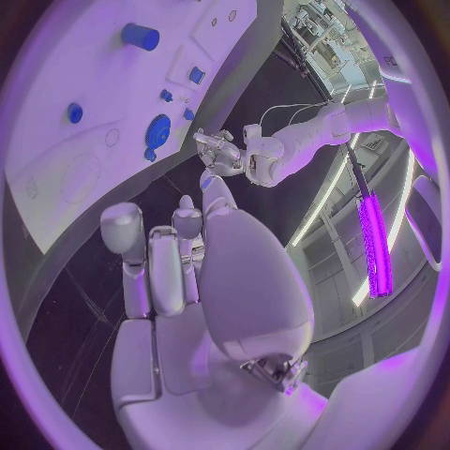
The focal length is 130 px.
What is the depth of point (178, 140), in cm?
32.9
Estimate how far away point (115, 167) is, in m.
0.160
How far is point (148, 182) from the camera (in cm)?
31.7
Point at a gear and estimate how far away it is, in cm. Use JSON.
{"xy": [157, 129], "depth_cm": 18.9}
